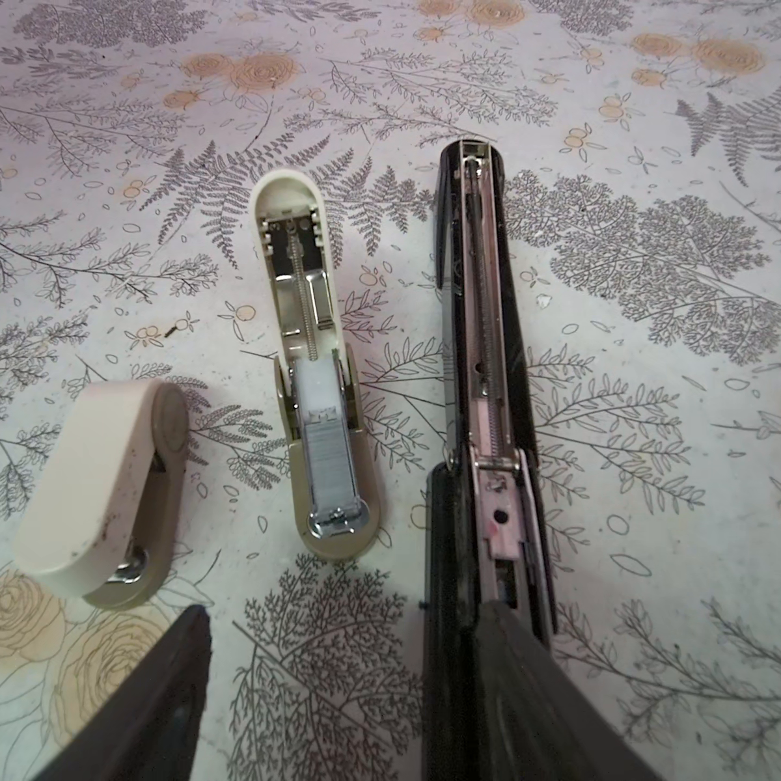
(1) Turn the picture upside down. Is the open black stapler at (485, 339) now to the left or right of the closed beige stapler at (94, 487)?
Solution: Left
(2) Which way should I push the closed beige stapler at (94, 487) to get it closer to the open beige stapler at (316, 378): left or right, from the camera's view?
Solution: Right
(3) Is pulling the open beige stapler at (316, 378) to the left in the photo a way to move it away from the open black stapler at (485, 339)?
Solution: Yes
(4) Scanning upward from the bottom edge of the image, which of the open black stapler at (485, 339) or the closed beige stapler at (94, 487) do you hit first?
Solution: The closed beige stapler
